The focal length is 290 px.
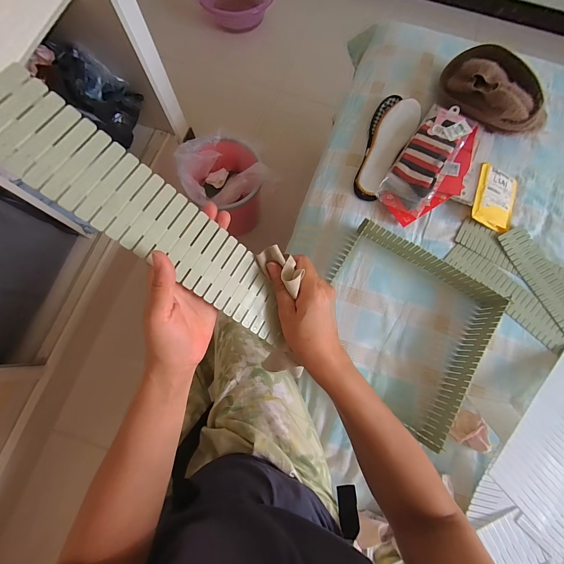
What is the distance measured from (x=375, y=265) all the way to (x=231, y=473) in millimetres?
456

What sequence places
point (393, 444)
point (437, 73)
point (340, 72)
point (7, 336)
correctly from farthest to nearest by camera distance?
1. point (340, 72)
2. point (7, 336)
3. point (437, 73)
4. point (393, 444)

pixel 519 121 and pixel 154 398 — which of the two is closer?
pixel 154 398

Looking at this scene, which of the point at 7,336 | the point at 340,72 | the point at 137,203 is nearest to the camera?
the point at 137,203

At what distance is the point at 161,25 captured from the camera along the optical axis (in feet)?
4.340

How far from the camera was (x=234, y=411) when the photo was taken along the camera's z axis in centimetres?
49.1

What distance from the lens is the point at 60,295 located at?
91.7 centimetres

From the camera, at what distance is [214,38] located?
4.590 feet

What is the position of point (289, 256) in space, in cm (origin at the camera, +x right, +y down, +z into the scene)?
(0.8, -2.7, 31.3)

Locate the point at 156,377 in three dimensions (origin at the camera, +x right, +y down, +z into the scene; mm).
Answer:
(-117, 89, 266)

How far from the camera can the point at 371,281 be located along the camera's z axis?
599 millimetres

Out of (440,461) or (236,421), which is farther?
(440,461)

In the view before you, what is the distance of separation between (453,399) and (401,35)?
84.1 cm

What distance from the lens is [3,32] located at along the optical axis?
1.118 ft

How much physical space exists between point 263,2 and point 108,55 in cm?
87.8

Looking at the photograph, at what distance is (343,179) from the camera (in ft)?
2.166

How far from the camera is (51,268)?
89.1 cm

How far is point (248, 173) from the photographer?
0.879 m

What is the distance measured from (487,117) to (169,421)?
807 millimetres

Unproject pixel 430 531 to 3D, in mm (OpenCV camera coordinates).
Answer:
(132, 222, 256)

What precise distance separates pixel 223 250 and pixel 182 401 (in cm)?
16.2

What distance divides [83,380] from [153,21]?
1560mm

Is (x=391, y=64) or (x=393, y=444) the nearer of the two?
(x=393, y=444)
